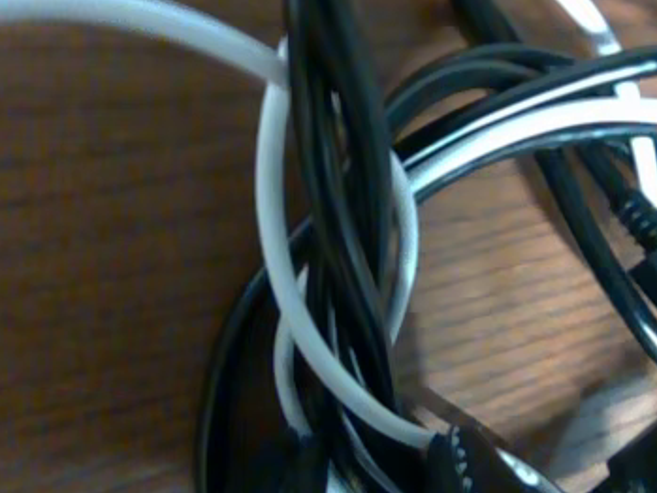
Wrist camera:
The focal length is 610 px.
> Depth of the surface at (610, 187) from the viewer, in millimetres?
Roughly 105 mm from the viewpoint.
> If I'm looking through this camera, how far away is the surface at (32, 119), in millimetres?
I'd say 79 mm.
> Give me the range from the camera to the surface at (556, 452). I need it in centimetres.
I'd say 11.9 cm.
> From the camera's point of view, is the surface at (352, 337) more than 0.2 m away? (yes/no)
no
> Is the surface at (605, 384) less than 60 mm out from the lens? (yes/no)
no
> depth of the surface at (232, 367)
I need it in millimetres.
Roughly 90 mm from the viewpoint.
